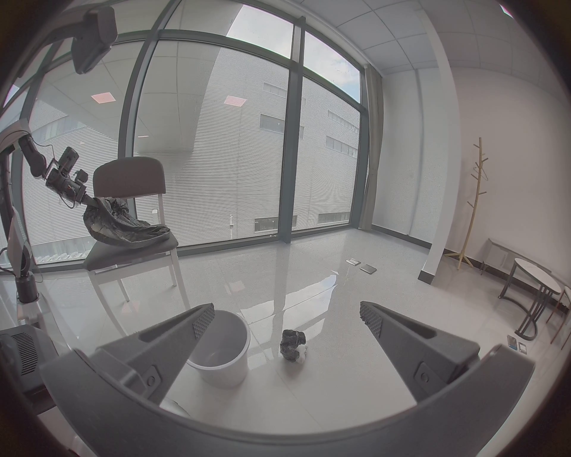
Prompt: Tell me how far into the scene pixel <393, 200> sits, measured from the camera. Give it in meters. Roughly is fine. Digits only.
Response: 2.2

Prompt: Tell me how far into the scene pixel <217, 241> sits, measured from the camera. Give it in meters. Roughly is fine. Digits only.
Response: 1.5

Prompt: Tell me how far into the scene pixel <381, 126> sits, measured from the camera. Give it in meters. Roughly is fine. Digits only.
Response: 1.9

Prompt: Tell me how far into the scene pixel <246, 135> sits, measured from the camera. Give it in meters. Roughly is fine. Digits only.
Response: 1.3

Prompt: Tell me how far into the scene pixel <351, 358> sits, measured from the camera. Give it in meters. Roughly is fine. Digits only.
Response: 0.5

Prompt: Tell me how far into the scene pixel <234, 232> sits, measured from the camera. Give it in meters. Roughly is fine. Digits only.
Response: 1.5

